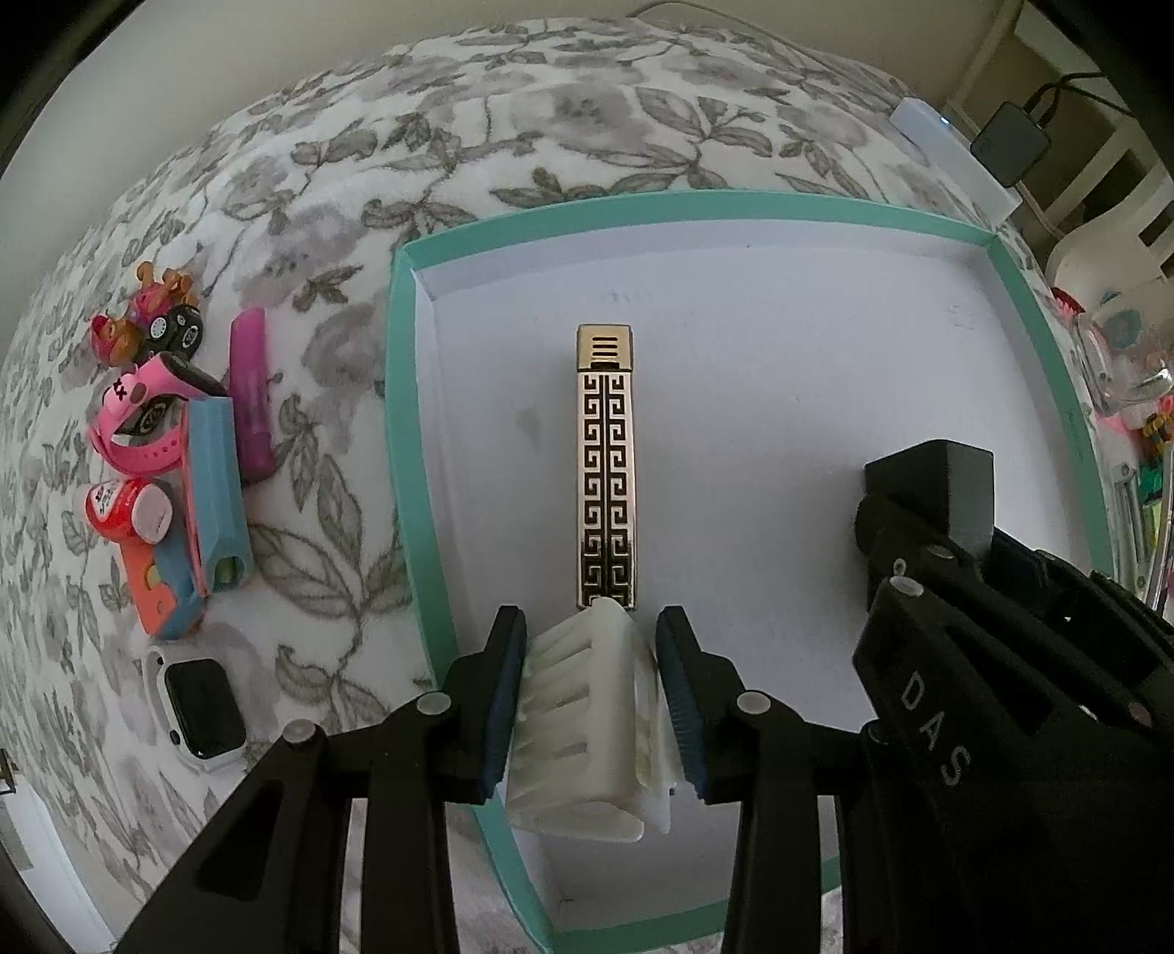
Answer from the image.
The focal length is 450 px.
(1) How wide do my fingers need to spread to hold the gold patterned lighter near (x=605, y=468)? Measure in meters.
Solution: About 0.014 m
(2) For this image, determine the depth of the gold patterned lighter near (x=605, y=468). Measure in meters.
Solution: About 0.114 m
